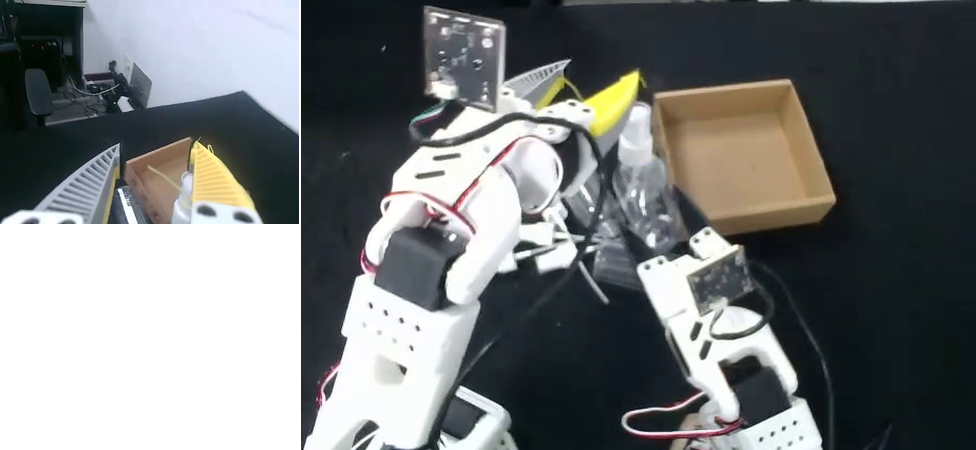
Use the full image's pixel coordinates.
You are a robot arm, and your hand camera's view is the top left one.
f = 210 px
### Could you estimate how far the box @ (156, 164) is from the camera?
0.480 m

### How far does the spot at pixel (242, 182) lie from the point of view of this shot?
0.454 m

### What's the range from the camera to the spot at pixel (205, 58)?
0.911 m

